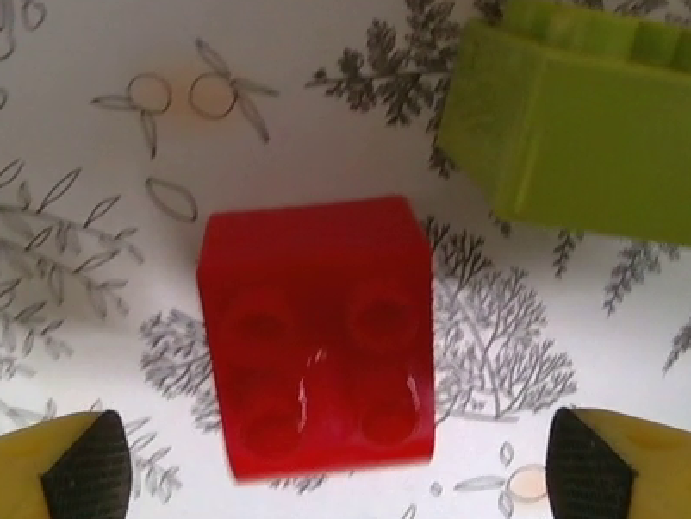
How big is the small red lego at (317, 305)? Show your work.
Real size ≈ 4.0 cm
Opposite edges: (308, 206), (334, 472)
Size in the image = √((334 − 308)² + (472 − 206)²) = 267 px
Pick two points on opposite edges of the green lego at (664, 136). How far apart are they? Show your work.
Real size ≈ 2.4 cm
Opposite edges: (648, 239), (682, 30)
Size in the image = √((682 − 648)² + (239 − 30)²) = 212 px
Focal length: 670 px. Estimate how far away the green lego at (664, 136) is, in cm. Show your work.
Depth = focal length × real size ÷ size in the image = 670 × 2.4 ÷ 212 = 7.6 cm
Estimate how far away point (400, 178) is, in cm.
10.5
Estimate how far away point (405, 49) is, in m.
0.10
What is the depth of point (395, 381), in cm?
9.4
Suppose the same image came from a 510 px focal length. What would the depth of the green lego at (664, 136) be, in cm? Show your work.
Depth = focal length × real size ÷ size in the image = 510 × 2.4 ÷ 212 = 5.8 cm
